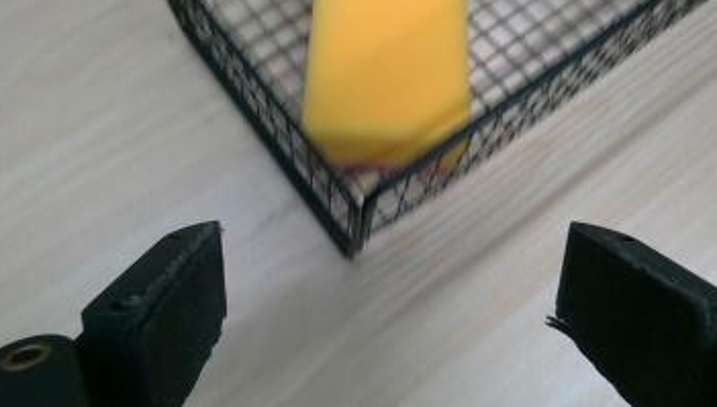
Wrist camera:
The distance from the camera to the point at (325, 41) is 0.19m.
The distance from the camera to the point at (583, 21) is 0.24m.
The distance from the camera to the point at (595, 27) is 0.24m.
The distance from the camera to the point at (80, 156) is 0.21m.
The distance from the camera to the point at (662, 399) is 0.07m.
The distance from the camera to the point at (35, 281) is 0.19m.
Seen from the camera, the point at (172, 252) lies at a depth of 0.08m.
